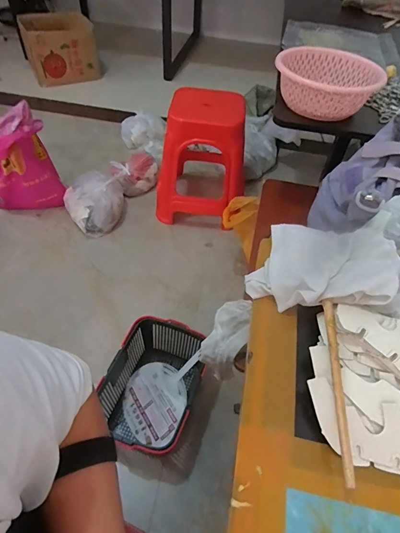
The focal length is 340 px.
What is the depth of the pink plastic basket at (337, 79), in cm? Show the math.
Opposite edges: (274, 61), (385, 83)
Real span ≈ 25.4 cm
Span in the image = √((385 - 274)² + (83 - 61)²) = 113 px
Depth = focal length · real span / span in the image = 340 · 25.4 / 113 = 76.4 cm
